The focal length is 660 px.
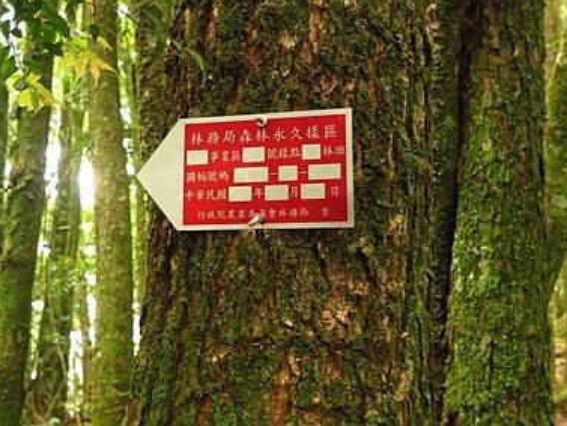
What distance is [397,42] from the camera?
1.43 metres

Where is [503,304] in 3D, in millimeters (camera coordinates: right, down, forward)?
(941, 392, 2869)

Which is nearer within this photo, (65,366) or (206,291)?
(206,291)

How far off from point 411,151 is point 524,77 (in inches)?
73.3

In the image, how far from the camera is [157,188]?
1.48 metres

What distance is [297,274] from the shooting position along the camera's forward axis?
1.32 metres

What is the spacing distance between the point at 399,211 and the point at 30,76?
4.14 feet

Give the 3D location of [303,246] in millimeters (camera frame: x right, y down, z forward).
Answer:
(39, 67, 1339)

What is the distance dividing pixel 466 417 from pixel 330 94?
6.39ft

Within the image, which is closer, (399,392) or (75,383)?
(399,392)

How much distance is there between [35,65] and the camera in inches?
73.1

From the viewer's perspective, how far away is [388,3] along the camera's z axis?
142 cm

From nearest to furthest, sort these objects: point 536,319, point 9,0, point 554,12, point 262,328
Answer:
point 262,328 < point 9,0 < point 536,319 < point 554,12

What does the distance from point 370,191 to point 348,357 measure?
336 mm

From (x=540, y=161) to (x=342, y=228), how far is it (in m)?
2.00

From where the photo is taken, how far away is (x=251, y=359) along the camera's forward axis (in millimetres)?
1297

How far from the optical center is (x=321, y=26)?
1.37m

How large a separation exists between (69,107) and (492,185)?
22.4 ft

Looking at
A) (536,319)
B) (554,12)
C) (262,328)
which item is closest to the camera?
(262,328)

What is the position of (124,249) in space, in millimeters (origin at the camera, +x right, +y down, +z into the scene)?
(-1344, 303, 5529)

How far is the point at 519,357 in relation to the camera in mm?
2846

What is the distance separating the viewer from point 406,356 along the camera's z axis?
4.44ft
